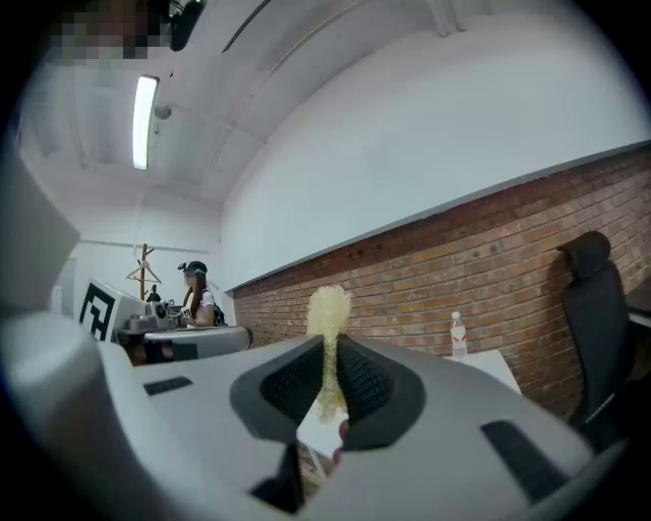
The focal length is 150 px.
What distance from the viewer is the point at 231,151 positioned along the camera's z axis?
5.521 ft

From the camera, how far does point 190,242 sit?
2156 millimetres

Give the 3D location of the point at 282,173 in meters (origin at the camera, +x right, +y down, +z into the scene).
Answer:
(-0.454, -0.806, 1.283)

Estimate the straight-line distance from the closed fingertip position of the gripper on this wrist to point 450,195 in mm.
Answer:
696

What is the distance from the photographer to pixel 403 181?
621 mm

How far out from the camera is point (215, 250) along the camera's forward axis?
242.6 centimetres

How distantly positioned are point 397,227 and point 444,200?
0.931 ft

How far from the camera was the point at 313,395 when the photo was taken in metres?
0.08

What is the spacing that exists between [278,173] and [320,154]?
57.1cm

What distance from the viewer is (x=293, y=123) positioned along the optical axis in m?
1.29

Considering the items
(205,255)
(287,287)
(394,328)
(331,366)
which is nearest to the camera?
(331,366)

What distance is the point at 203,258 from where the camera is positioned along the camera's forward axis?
2258 mm

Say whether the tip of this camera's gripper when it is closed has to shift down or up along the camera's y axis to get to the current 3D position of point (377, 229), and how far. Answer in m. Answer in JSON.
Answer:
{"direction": "up", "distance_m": 0.200}

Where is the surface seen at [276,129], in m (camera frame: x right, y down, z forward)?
(-0.700, -1.664, 1.550)

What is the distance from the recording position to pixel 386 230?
0.73 metres

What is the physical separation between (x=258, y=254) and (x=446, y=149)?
1.59 metres

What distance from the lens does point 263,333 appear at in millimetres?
1583

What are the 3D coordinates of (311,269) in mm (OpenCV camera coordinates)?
(-146, 69, 1151)

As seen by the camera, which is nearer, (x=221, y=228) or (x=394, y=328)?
(x=394, y=328)

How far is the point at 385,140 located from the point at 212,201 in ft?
10.91

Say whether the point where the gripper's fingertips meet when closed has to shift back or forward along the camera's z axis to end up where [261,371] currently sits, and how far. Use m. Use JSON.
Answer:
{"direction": "back", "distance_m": 0.054}

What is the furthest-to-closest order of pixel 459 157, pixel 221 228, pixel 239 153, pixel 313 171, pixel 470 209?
pixel 221 228 → pixel 239 153 → pixel 313 171 → pixel 470 209 → pixel 459 157

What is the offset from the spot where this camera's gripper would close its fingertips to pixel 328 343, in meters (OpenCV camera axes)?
(0.005, 0.006, -0.006)

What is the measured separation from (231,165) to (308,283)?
2.27 metres

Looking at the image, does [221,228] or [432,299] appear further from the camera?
[221,228]

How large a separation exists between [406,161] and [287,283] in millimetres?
1243
